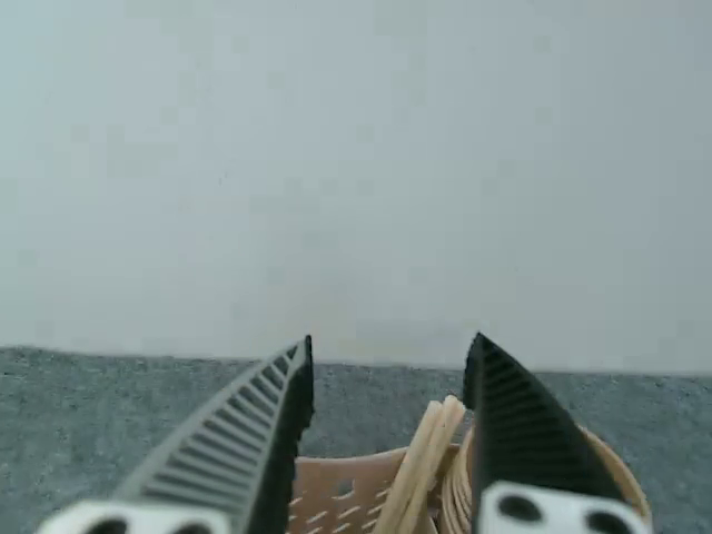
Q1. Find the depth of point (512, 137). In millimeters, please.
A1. 368 mm or so.

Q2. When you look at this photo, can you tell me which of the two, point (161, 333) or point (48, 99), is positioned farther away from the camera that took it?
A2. I'd go with point (161, 333).

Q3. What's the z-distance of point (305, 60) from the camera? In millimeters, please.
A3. Looks like 309 mm.

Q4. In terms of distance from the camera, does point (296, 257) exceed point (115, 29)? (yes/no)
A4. yes

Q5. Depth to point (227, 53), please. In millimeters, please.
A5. Depth: 298 mm.

